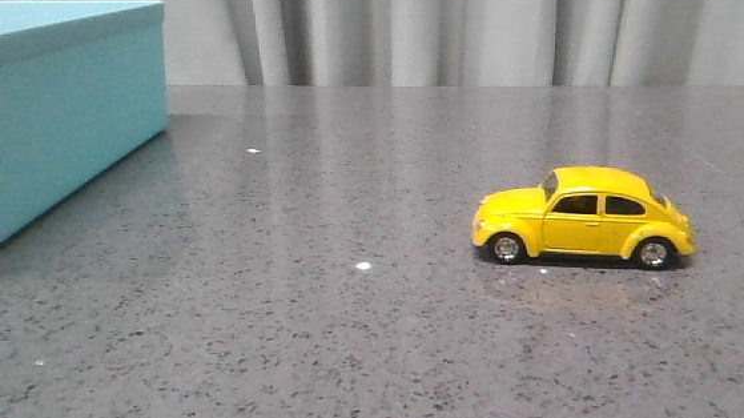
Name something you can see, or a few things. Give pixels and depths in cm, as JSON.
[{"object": "yellow toy beetle car", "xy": [614, 212], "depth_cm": 30.4}, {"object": "white pleated curtain", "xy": [241, 11], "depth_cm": 79.1}]
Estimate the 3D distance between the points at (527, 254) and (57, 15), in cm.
45.9
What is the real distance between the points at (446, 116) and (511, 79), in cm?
12.3
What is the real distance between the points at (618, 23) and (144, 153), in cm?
52.1
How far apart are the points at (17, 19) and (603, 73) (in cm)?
57.7
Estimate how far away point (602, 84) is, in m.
0.751
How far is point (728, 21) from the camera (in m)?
0.776
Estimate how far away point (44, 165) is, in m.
0.365
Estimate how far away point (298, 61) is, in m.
0.844
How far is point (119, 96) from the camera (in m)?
0.458
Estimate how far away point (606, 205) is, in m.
0.303
